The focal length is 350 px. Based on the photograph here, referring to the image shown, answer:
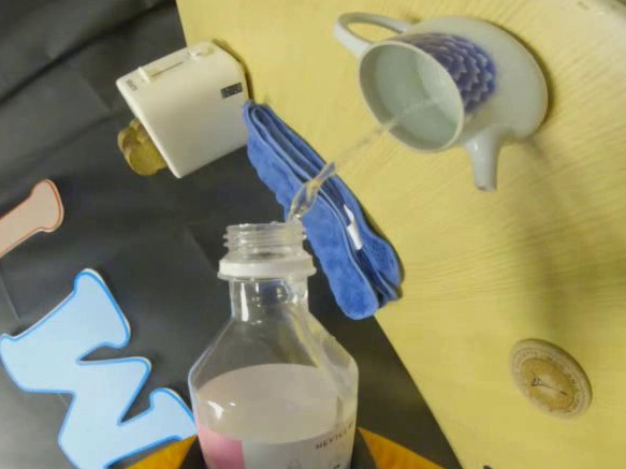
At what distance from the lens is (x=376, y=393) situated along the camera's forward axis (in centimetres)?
52.5

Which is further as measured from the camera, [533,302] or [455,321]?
[455,321]

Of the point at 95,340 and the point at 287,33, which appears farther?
the point at 95,340

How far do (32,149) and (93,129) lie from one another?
154 mm

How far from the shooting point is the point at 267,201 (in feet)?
1.902

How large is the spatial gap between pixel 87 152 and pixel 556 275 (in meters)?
0.770

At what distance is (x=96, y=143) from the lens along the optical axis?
58.1 cm

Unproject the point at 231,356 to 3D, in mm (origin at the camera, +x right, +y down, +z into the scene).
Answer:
(-25, 43, 99)

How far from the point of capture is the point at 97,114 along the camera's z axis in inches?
21.18

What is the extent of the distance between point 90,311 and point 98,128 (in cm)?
41.0

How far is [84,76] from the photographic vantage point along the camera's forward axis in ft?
1.637

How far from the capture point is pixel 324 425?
8.8 cm

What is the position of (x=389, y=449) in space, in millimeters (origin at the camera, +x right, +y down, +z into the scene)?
(32, 89, 104)

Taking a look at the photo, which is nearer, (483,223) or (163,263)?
(483,223)

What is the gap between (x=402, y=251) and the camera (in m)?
0.402

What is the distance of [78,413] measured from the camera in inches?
16.06

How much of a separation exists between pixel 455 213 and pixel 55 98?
72.2 centimetres

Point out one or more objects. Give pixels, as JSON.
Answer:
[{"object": "thin stream", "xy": [309, 192]}, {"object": "teapot", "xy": [440, 94]}, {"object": "water bottle", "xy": [278, 404]}]
